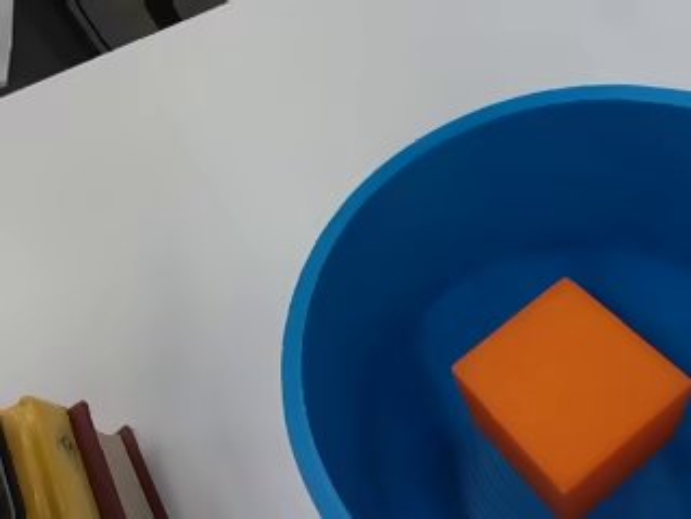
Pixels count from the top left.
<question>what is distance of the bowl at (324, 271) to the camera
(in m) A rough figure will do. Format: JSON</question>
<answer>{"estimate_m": 0.21}</answer>
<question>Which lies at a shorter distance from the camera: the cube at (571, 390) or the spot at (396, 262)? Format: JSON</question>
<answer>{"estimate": "cube at (571, 390)"}</answer>
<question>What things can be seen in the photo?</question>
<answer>Orange cube, blue bowl, white surface, yellow and dark red parts at the lower left</answer>
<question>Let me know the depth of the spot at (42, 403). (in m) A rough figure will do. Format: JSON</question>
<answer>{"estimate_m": 0.26}</answer>
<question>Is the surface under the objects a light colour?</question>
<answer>Yes, it is whitish.</answer>
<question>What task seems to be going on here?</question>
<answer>It looks like an orange cube is being placed into or picked up from a blue bowl.</answer>
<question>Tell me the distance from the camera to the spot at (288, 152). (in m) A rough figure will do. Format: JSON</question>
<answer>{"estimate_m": 0.38}</answer>
